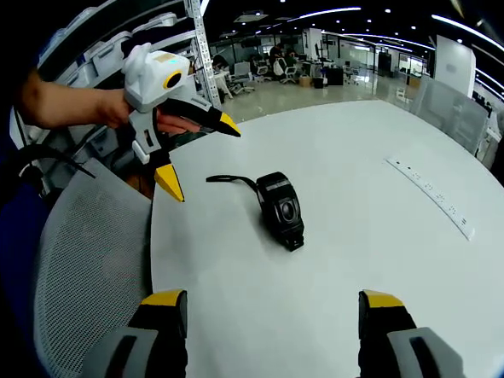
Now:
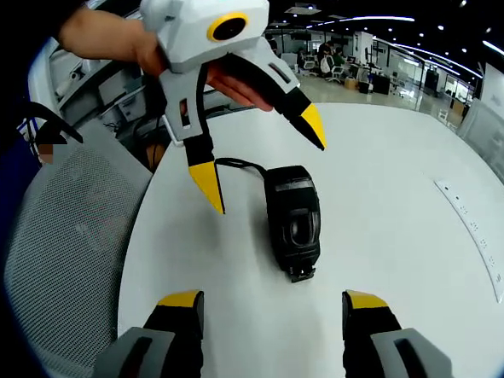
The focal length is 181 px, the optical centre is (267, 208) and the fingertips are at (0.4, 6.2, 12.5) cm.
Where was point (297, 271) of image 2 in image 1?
[292, 242]
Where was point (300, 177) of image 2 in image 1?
[281, 179]
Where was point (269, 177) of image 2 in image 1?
[259, 183]
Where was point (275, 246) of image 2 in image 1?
[270, 229]
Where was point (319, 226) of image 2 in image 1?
[299, 208]
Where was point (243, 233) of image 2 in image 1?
[245, 226]
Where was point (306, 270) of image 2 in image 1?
[298, 239]
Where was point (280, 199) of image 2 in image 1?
[270, 195]
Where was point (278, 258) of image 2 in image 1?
[276, 236]
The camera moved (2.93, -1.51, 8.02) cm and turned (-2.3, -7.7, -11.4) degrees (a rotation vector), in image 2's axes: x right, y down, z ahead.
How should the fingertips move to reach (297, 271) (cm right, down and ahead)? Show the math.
Match in image 1: (292, 242)
Lens distortion: too large to triangulate
Estimated depth ≈ 16.6 cm
Right of the camera ≈ 2.9 cm
Down from the camera ≈ 6.1 cm
From the fingertips = (right, down, depth) - fingertips = (2.9, 6.1, 16.6) - (0.4, 6.2, 12.5) = (2.5, -0.1, 4.1) cm
Between the fingers? no
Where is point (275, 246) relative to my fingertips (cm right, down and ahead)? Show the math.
Match in image 1: (270, 229)
Lens distortion: small
Corrected for the turn = (270, 229) rotated by (2.3, 7.7, 11.4) degrees = (291, 224)
Disparity in y = 224 - 246 = -22 px
Pixels from centre = 224 - 208 = 16 px
Depth = (focal length × move down - pixels from centre × move ahead) / disparity = (181 × (-1.51) - 16 × 8.02) / (-22) = (-273.31 - 128.32) / (-22) = -401.63 / (-22) = 18.3 cm
Right of the camera = (x - centre x) × depth / focal length = (275 - 267) × 18.3 / 181 = 0.8 cm
Down from the camera = (y - centre y) × depth / focal length = (246 - 208) × 18.3 / 181 = 3.8 cm
From the fingertips = (right, down, depth) - fingertips = (0.8, 3.8, 18.3) - (0.4, 6.2, 12.5) = (0.4, -2.4, 5.8) cm
Between the fingers? no
